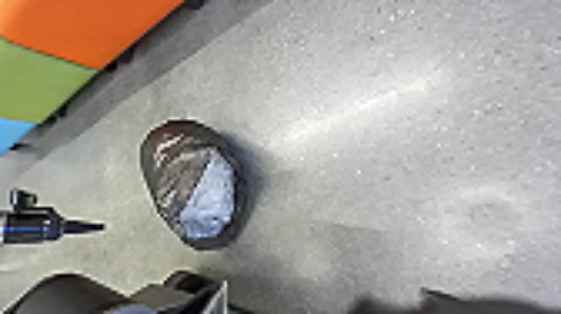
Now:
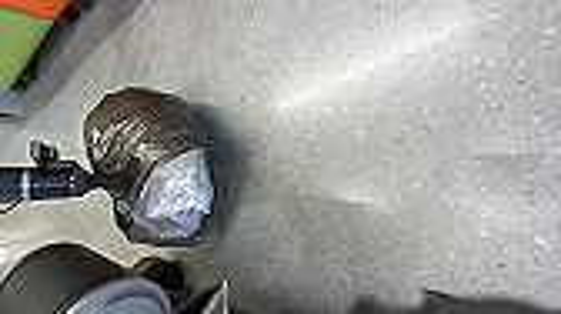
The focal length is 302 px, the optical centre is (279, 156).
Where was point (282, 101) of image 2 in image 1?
[298, 144]
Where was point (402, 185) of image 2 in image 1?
[389, 209]
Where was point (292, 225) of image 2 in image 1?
[306, 241]
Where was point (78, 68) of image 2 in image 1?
[112, 109]
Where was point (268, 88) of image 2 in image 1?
[288, 136]
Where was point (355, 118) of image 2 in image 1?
[355, 160]
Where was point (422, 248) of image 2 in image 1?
[404, 255]
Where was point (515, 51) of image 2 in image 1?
[459, 122]
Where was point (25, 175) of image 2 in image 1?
moved
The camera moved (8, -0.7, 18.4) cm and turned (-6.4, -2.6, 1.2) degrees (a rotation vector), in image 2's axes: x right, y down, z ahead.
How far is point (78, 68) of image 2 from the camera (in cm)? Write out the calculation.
Match in image 1: (112, 109)
Lens distortion: small
Corrected for the turn = (112, 109) rotated by (6.4, 2.6, -1.2) degrees = (125, 79)
Parallax in x = 125 - 78 = 47 px
Pixels from centre = 125 - 279 = -154 px
Depth = (focal length * move right - pixels from centre * move ahead) / parallax = (302 * 8 - (-154) * 18.4) / 47 = (2416 - (-2833.6)) / 47 = 5249.6 / 47 = 111.7 cm
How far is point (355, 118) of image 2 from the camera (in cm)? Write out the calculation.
Match in image 1: (355, 160)
Lens distortion: small
Corrected for the turn = (355, 160) rotated by (6.4, 2.6, -1.2) degrees = (370, 124)
Parallax in x = 370 - 355 = 15 px
Pixels from centre = 370 - 279 = 91 px
Depth = (focal length * move right - pixels from centre * move ahead) / parallax = (302 * 8 - 91 * 18.4) / 15 = (2416 - 1674.4) / 15 = 741.6 / 15 = 49.4 cm
